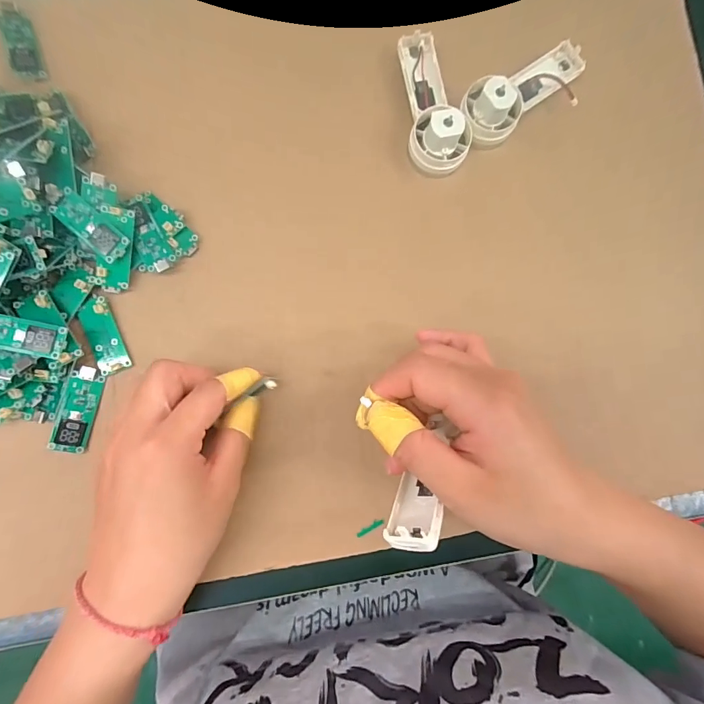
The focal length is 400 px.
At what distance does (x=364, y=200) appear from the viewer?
0.920ft

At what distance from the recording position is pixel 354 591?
27.9cm

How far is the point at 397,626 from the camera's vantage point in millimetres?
272

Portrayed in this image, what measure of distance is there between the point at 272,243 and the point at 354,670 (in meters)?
0.253

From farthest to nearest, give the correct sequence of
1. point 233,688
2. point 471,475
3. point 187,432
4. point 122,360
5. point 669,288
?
1. point 669,288
2. point 122,360
3. point 233,688
4. point 187,432
5. point 471,475

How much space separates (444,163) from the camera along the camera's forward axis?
262mm

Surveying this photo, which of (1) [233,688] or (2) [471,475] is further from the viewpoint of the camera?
(1) [233,688]

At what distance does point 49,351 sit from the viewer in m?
0.228

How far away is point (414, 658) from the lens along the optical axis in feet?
0.686

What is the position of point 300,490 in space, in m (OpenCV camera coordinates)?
(-0.032, 0.087, 0.251)

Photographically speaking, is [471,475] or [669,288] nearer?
[471,475]

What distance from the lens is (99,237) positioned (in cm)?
24.1

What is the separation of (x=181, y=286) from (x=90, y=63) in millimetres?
167

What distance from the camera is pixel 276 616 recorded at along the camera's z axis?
282 mm

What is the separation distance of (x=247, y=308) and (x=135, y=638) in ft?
0.590

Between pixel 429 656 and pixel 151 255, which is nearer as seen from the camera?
pixel 429 656

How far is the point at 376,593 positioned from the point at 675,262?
316 millimetres

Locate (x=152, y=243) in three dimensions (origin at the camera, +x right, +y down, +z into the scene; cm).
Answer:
(-12.7, -6.9, 25.3)

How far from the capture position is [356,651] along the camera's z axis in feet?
0.721

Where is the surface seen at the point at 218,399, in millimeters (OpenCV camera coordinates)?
(-70, 25, 208)

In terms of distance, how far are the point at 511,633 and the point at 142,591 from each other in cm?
19.4

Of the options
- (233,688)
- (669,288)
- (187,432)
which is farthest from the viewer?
(669,288)

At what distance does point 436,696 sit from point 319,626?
112mm
